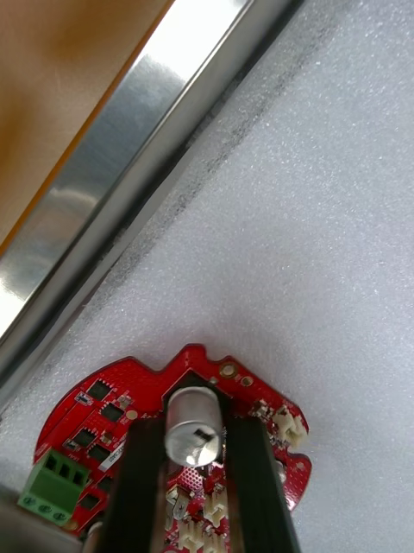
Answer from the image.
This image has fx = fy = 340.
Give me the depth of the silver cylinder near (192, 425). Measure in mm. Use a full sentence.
The silver cylinder near (192, 425) lies at roughly 89 millimetres from the camera.

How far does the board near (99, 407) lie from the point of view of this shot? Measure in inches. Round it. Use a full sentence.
The estimated depth of the board near (99, 407) from the camera is 4 inches.

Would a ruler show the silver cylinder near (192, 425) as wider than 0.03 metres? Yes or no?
no

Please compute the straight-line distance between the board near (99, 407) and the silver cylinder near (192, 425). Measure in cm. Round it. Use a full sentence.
The distance separating the board near (99, 407) and the silver cylinder near (192, 425) is roughly 4 centimetres.

